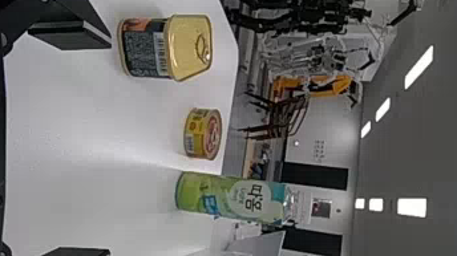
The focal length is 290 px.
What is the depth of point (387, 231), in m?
5.75
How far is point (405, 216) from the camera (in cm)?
486.3
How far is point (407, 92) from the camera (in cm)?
550.1
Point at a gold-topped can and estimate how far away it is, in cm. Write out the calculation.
Pixel: (165, 44)
Opposite edges: (165, 19), (165, 77)
Span in pixels = 77 − 19 = 58 px
True span ≈ 4.7 cm
Distance = focal length × true span / span in pixels = 290 × 4.7 / 58 = 23.5 cm
